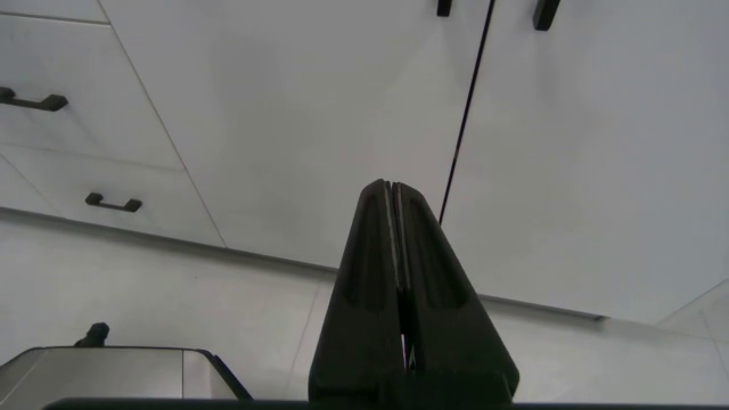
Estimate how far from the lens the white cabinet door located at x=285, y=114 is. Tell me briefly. The white cabinet door located at x=285, y=114 appears at a camera distance of 45.4 cm.
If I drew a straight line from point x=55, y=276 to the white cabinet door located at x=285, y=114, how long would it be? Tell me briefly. The 3D distance between point x=55, y=276 and the white cabinet door located at x=285, y=114 comes to 73.2 cm.
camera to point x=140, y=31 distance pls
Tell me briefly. From where the picture was taken, point x=140, y=31 is about 40.2 cm away.
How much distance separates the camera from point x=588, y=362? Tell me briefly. The camera sees point x=588, y=362 at a depth of 71.6 cm.
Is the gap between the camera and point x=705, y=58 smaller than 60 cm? Yes
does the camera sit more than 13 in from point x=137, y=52 Yes
